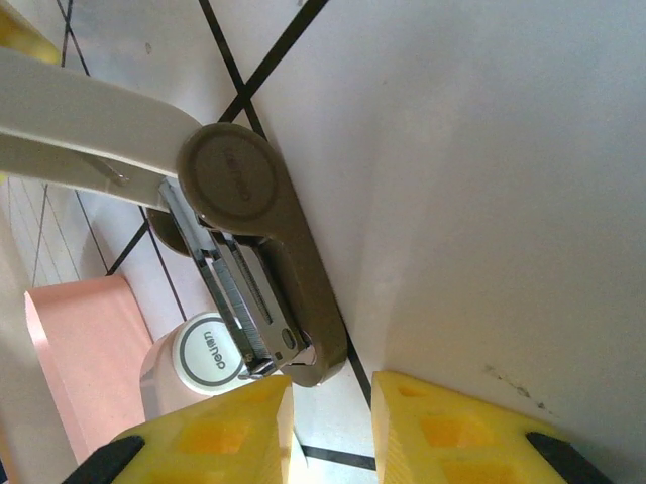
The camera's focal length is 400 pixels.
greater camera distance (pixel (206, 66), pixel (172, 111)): pixel (206, 66)
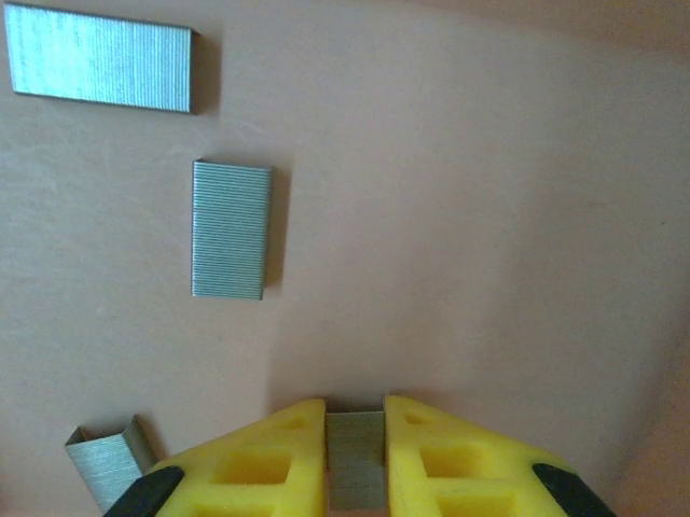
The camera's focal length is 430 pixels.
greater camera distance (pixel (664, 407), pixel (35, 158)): pixel (664, 407)
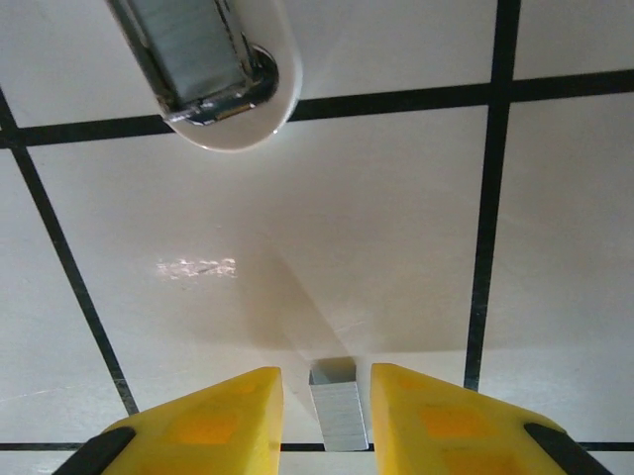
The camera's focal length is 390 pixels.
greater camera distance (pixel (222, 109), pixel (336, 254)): pixel (336, 254)
